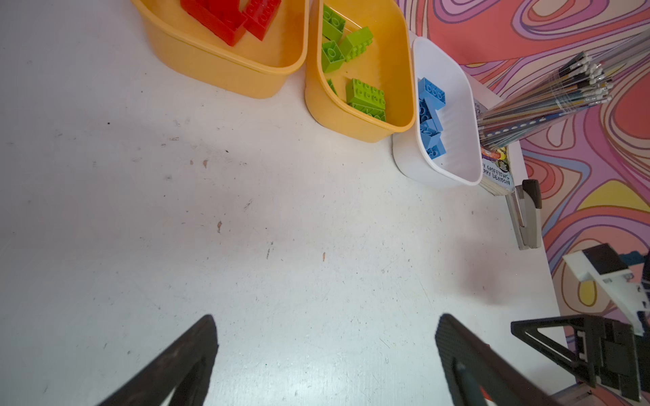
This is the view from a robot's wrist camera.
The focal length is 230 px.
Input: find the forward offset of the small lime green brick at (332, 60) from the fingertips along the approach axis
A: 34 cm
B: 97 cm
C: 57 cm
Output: A
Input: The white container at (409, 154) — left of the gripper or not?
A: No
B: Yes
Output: A
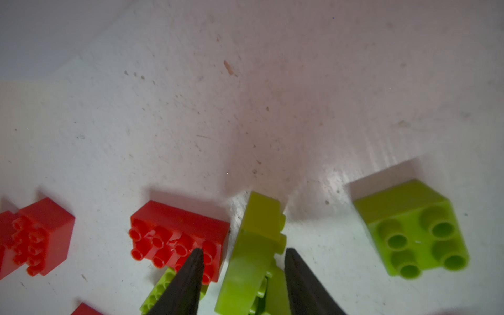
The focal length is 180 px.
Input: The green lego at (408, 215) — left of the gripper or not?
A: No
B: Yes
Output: A
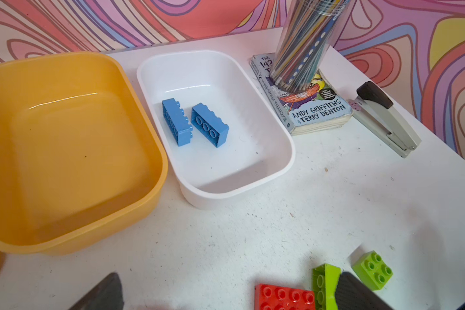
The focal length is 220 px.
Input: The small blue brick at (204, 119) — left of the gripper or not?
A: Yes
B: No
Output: A
